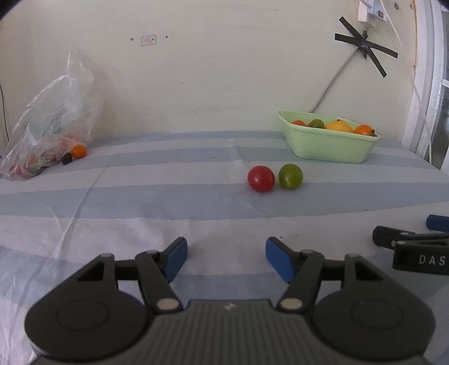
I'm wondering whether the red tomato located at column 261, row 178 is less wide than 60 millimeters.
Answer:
yes
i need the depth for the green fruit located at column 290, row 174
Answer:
226 millimeters
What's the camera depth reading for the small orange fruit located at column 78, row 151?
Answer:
329 millimeters
